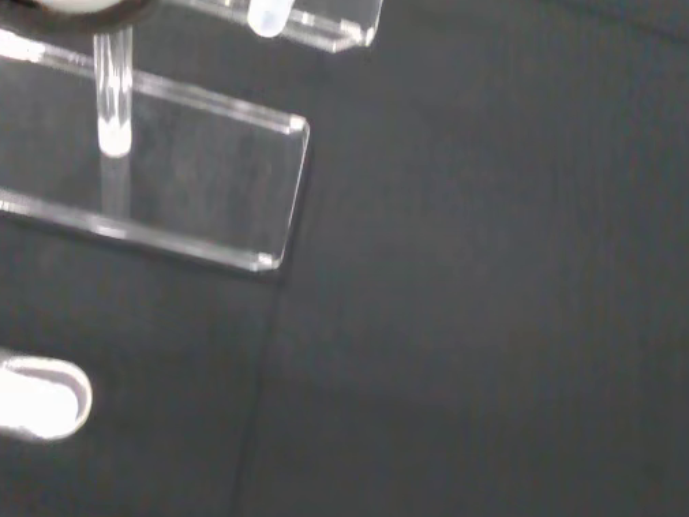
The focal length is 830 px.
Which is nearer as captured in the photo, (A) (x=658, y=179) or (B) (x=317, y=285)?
(B) (x=317, y=285)

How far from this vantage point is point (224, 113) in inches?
18.91

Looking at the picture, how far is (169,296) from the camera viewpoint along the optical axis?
43.1 cm

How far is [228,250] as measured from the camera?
0.45 metres

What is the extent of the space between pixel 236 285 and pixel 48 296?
0.304 feet

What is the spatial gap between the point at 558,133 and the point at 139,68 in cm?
26.2

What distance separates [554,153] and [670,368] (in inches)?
5.96

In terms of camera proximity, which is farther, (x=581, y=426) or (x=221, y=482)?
(x=581, y=426)

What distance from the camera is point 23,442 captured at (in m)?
0.39

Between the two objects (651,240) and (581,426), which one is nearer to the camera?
(581,426)

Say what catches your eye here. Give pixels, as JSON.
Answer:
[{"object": "clear two-tier tube rack", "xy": [195, 161]}]

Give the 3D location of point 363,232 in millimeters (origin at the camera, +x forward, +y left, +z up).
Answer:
(475, -11, 15)

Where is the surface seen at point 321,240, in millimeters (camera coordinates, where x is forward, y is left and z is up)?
(466, 13, 10)

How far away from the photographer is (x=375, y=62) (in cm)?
52.5

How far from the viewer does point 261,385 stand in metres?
0.42

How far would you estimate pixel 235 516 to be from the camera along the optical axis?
0.40 meters

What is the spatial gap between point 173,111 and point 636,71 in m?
0.32

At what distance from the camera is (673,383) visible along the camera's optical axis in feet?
1.61
